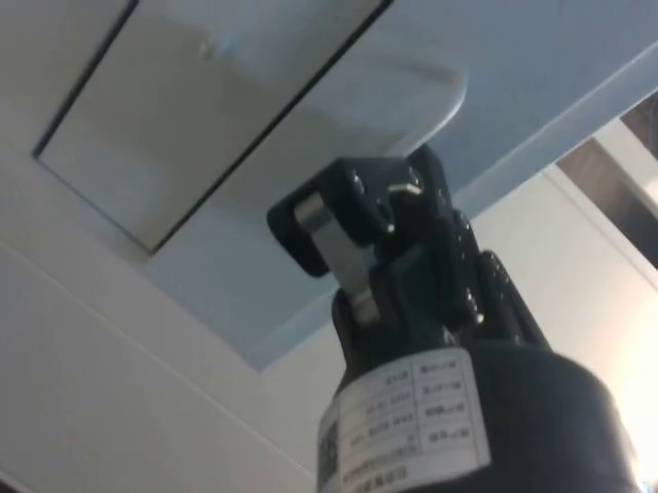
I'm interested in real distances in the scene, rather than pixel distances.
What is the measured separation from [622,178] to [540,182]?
665 millimetres

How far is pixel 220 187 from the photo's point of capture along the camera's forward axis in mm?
311

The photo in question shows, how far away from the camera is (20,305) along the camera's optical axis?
3.834ft

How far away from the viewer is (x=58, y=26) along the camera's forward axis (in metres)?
0.288

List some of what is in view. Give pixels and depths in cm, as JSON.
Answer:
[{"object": "flat white drawer panel", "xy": [206, 114], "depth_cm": 29.4}]

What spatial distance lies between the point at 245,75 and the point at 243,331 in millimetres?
145

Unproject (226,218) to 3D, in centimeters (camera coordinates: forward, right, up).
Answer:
(31.9, -5.3, 2.0)

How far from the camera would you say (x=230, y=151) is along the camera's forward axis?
302mm

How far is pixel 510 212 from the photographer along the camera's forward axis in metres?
1.201

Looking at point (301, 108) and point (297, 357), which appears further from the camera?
point (297, 357)

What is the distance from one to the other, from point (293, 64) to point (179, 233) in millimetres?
112

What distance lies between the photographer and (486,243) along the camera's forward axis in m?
1.211

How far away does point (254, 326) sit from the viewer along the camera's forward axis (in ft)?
1.153

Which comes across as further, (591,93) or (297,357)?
(297,357)

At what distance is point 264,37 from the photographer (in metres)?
0.269

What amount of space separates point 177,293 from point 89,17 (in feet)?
0.482

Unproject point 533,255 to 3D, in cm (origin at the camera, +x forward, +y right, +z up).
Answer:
(123.0, 39.5, 0.5)
